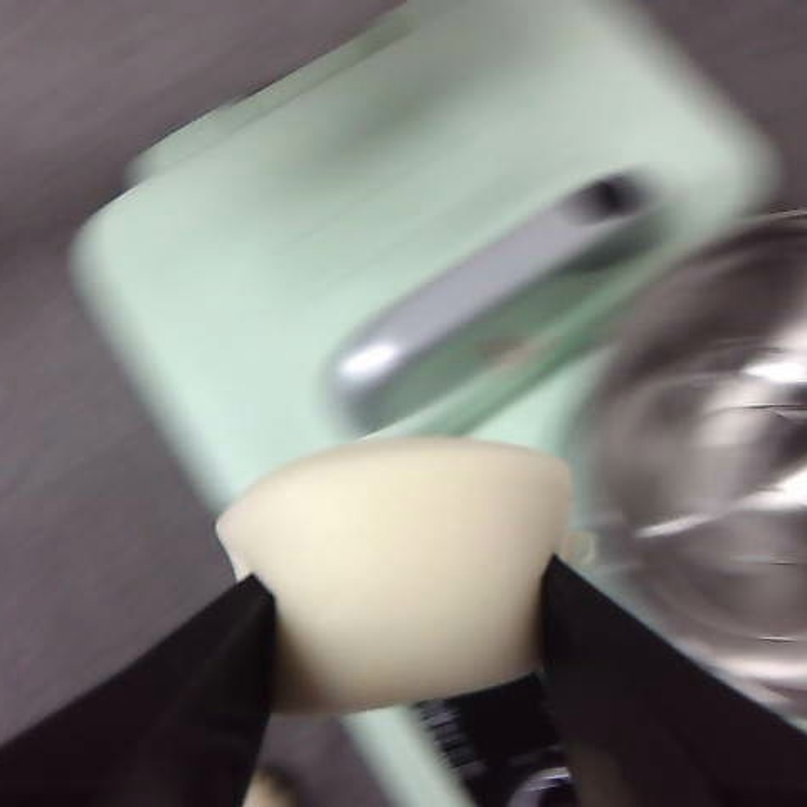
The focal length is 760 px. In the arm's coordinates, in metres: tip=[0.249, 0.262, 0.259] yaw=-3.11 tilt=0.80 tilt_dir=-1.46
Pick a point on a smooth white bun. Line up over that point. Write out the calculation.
Smooth white bun: at (394, 564)
Going straight down, the gripper lands at: (412, 582)
Error right in the picture ≈ -0.001 m
Error up in the picture ≈ -0.003 m
Picture right, in the arm's axes = (cos(yaw), sin(yaw)) = (cos(-3.11), sin(-3.11)) = (-1.000, -0.032)
Picture up, in the arm's axes = (-sin(yaw), cos(yaw)) = (0.032, -1.000)
Move = error right · picture right + error up · picture up = -0.001 · (-1.000, -0.032) + (-0.003) · (0.032, -1.000) = (0.001, 0.003) m
Goal = tip + move = (0.249, 0.262) + (0.001, 0.003) = (0.250, 0.265) m
Distance to move = √(0.001² + 0.003²) = 0.003 m
Lined up before moving (within 0.02 m)? 0.003 < 0.02, so yes
